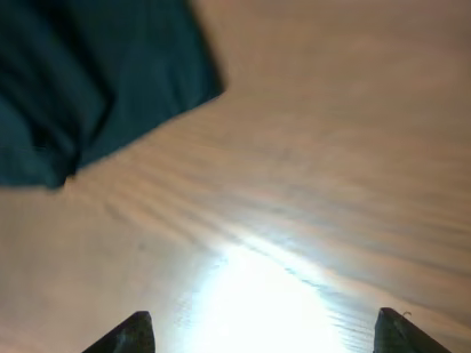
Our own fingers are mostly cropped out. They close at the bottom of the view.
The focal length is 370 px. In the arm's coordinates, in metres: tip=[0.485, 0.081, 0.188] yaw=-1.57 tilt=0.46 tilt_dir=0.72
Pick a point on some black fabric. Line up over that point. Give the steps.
Black fabric: pixel (42, 79)
Going straight down, the gripper lands at: (343, 229)
Offset right in the image: about -0.258 m
Offset up in the image: about 0.121 m
Image right, in the arm's axes = (cos(yaw), sin(yaw)) = (cos(-1.57), sin(-1.57)) = (0.001, -1.000)
Image up, in the arm's axes = (-sin(yaw), cos(yaw)) = (1.000, 0.001)
Move = offset right * image right + offset up * image up = -0.258 * (0.001, -1.000) + 0.121 * (1.000, 0.001) = (0.121, 0.258) m
Target = tip + move = (0.485, 0.081) + (0.121, 0.258) = (0.606, 0.339) m
Distance to move = sqrt(0.121^2 + 0.258^2) = 0.285 m
Lined up to begin with (within 0.02 m)? 0.285 >= 0.02, so no
